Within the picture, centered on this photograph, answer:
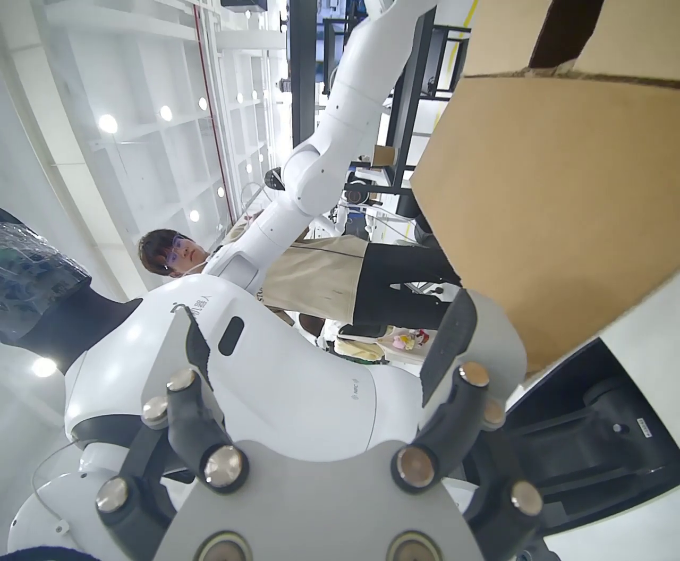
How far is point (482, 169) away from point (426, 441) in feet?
0.627

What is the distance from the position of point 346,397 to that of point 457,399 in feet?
1.190

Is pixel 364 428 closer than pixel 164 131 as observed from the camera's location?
Yes

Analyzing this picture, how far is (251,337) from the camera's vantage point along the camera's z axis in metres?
0.384

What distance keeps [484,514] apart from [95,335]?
0.480 m

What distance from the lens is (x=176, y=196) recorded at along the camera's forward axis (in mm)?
4158

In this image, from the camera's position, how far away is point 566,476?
19.92 inches

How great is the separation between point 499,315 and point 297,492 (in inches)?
3.04

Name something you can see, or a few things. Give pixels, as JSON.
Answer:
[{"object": "cardboard box", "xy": [546, 213]}]

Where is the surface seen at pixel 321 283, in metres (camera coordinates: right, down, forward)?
(-0.046, 0.020, 0.956)

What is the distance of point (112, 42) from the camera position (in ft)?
8.781

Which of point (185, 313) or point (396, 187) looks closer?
point (185, 313)

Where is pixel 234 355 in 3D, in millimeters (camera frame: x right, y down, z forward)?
(-135, 104, 350)

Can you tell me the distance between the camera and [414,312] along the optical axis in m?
1.022

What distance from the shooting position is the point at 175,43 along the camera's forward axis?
11.390ft

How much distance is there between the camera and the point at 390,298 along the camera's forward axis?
1.014m

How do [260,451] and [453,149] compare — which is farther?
[453,149]

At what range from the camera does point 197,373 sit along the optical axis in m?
0.077
